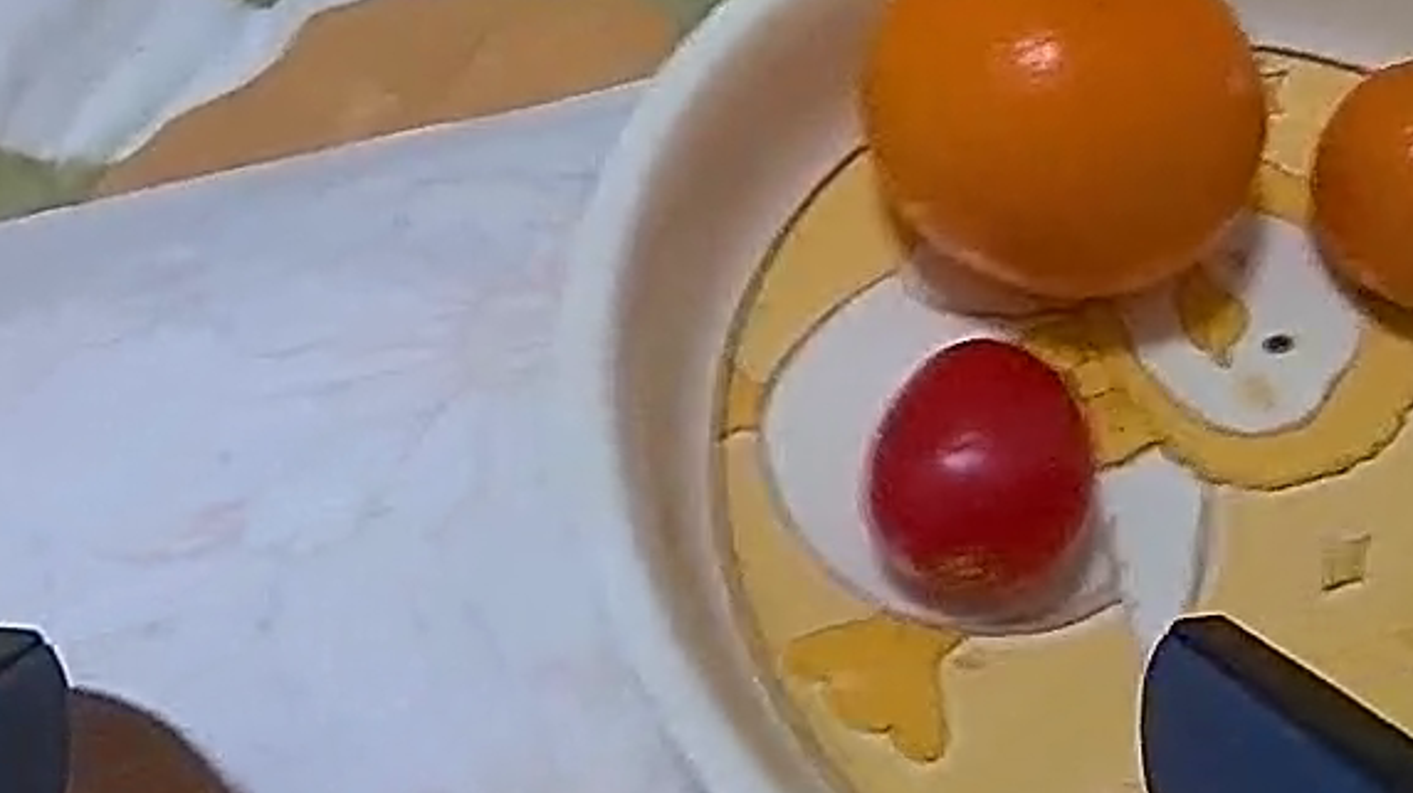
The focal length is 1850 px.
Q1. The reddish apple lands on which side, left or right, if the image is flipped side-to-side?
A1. left

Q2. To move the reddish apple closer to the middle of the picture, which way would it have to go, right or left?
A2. left

